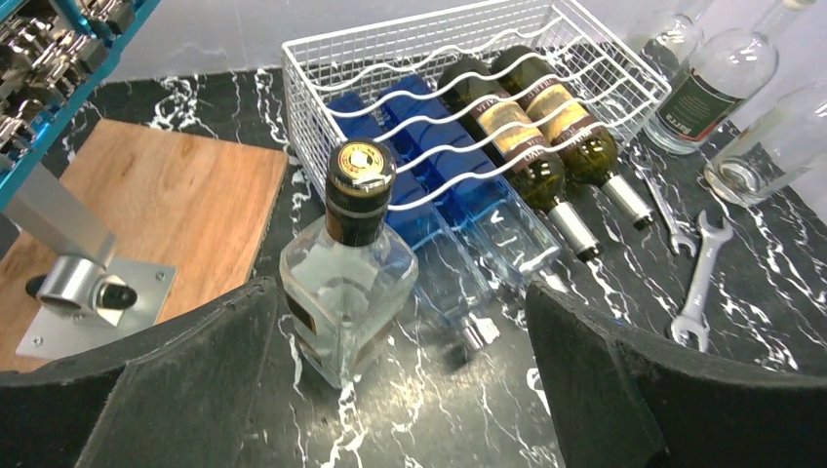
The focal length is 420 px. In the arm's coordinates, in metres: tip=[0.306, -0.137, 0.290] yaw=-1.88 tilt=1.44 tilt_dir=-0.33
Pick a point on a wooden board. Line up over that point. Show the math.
Wooden board: pixel (186, 205)
Going straight down, the gripper lands at: (353, 418)
Gap right in the image ≈ -0.192 m
Gap up in the image ≈ 0.204 m
Image right, in the arm's axes = (cos(yaw), sin(yaw)) = (cos(-1.88), sin(-1.88)) = (-0.304, -0.953)
Image up, in the arm's axes = (-sin(yaw), cos(yaw)) = (0.953, -0.304)
Move = gap right × image right + gap up × image up = -0.192 × (-0.304, -0.953) + 0.204 × (0.953, -0.304) = (0.253, 0.121) m
Target = tip + move = (0.306, -0.137) + (0.253, 0.121) = (0.559, -0.016) m
Length of the move = √(0.253² + 0.121²) = 0.280 m
Lined up already (within 0.02 m)? 0.280 ≥ 0.02, so no
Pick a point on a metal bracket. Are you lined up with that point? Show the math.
Metal bracket: pixel (89, 293)
Going straight down, the gripper lands at: (353, 418)
Gap right in the image ≈ -0.219 m
Gap up in the image ≈ 0.075 m
Image right, in the arm's axes = (cos(yaw), sin(yaw)) = (cos(-1.88), sin(-1.88)) = (-0.304, -0.953)
Image up, in the arm's axes = (-sin(yaw), cos(yaw)) = (0.953, -0.304)
Move = gap right × image right + gap up × image up = -0.219 × (-0.304, -0.953) + 0.075 × (0.953, -0.304) = (0.138, 0.186) m
Target = tip + move = (0.306, -0.137) + (0.138, 0.186) = (0.444, 0.049) m
Length of the move = √(0.138² + 0.186²) = 0.232 m
Lined up (within 0.02 m)? 0.232 ≥ 0.02, so no
